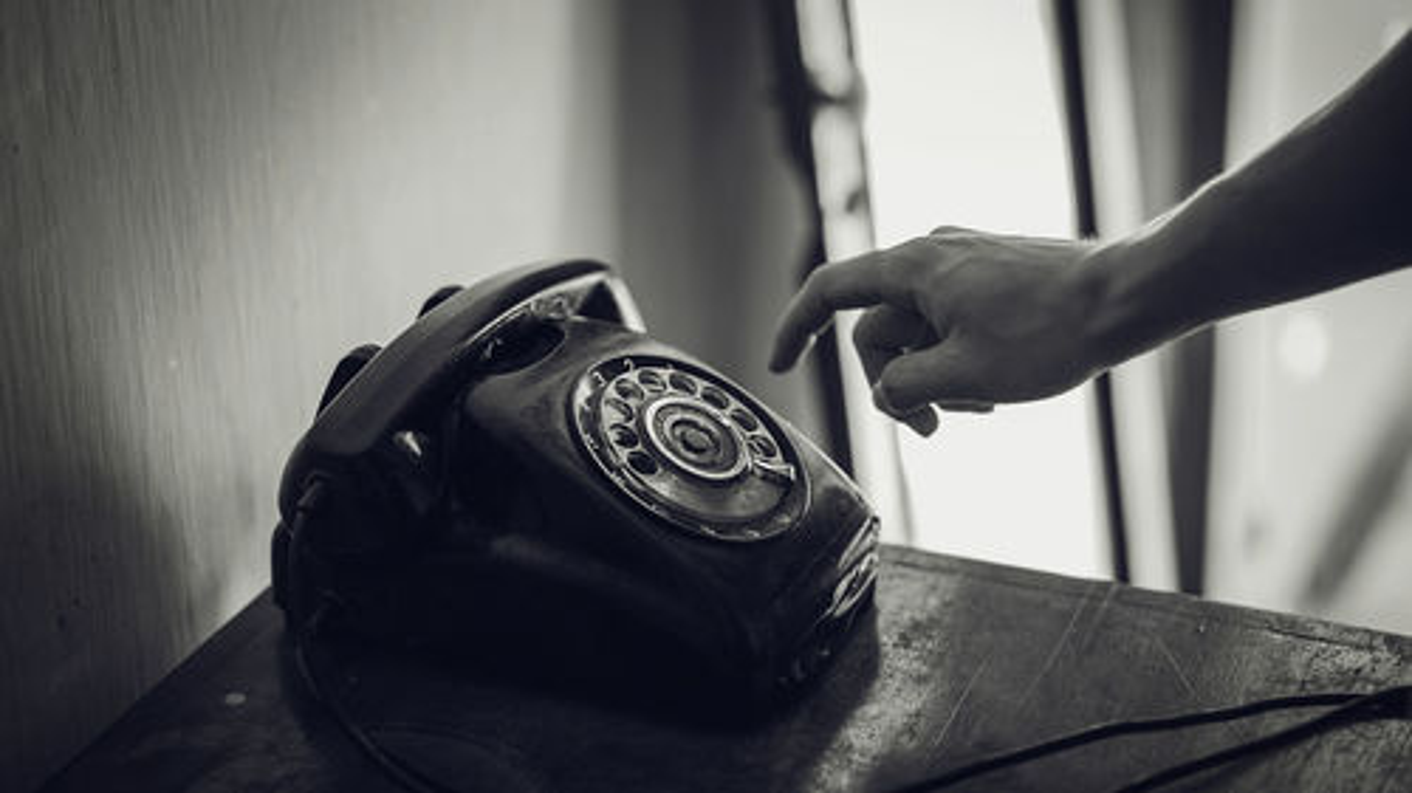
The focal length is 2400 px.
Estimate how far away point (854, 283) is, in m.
1.057
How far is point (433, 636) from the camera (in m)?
1.017
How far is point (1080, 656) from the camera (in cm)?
102.5
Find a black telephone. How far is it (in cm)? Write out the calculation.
Pixel: (571, 492)
Edges: (306, 436), (871, 560)
Span in pixels = √((871 − 306)² + (560 − 436)²) = 578 px
Actual span ≈ 24.0 cm
Depth = focal length × actual span / span in pixels = 2400 × 24.0 / 578 = 99.7 cm
